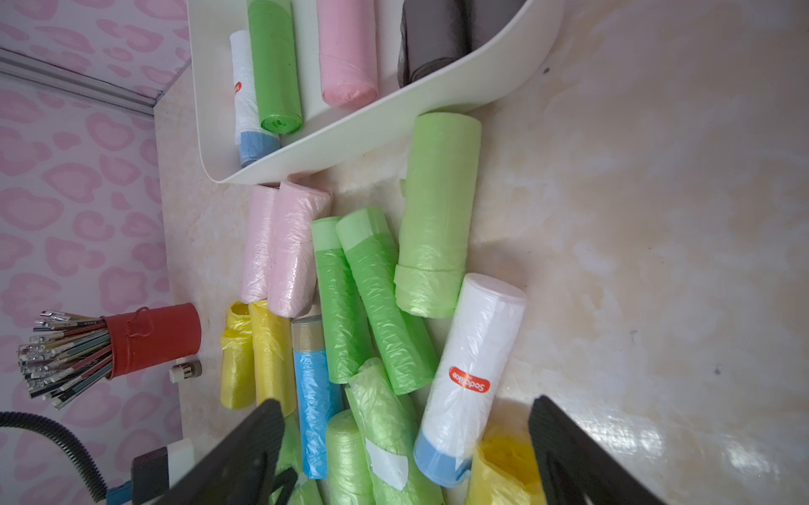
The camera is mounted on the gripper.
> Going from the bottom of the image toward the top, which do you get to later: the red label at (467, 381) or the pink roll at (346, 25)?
the pink roll
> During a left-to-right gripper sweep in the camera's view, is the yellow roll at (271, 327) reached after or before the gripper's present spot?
before
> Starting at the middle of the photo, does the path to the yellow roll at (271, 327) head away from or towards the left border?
towards
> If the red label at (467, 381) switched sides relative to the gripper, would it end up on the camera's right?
no
